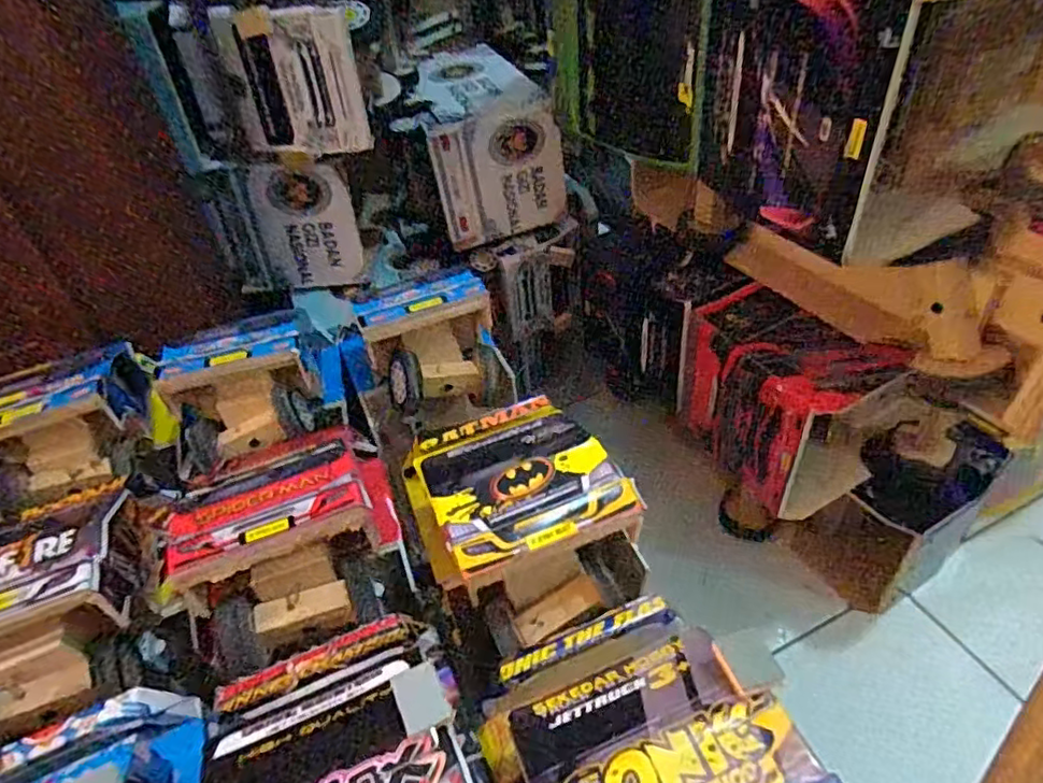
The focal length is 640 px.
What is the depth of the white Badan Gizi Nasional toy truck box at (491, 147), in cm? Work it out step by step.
Opposite edges: (472, 47), (518, 235)
Physical span: about 22.3 cm
Apparent span = sqrt((518 - 472)^2 + (235 - 47)^2) = 194 px
Distance = focal length * physical span / apparent span = 640 * 22.3 / 194 = 73.6 cm
